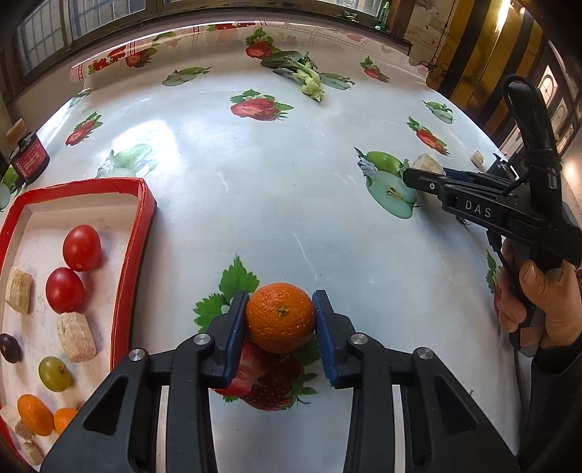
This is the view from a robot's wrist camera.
The distance from the surface at x=458, y=172 to the surface at x=444, y=358 is 7 inches.
In camera coordinates, the surface at x=444, y=358 has a depth of 5 inches.
From where the picture was taken, the surface at x=135, y=271 is about 4 inches away.
